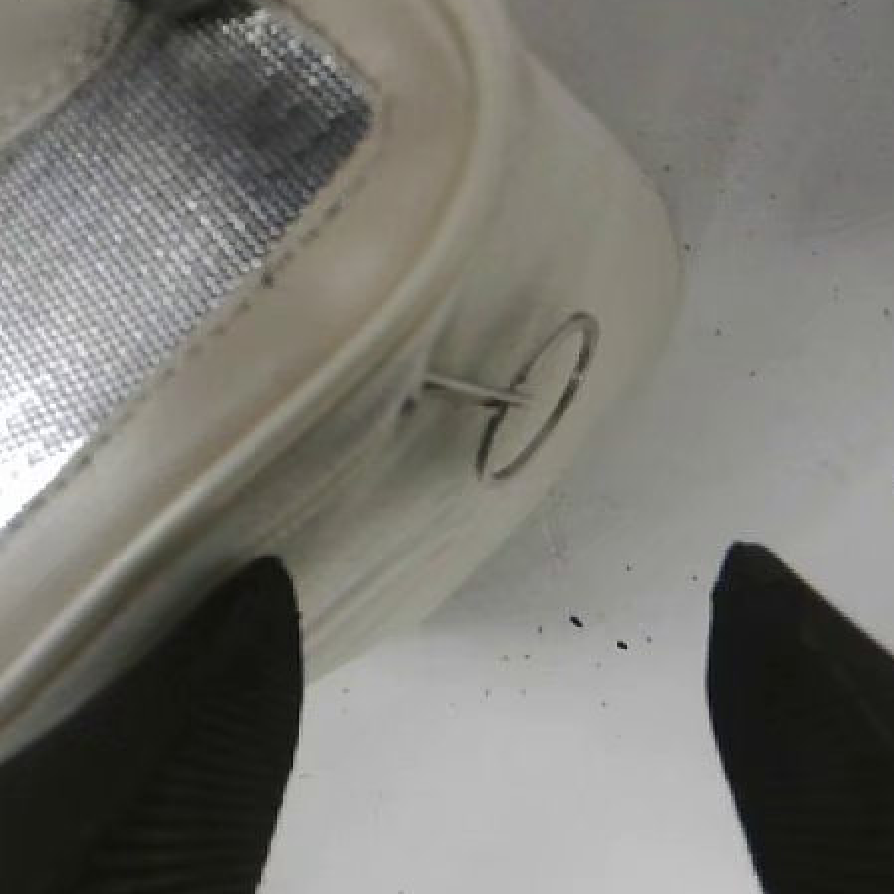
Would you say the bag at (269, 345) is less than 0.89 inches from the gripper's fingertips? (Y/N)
N
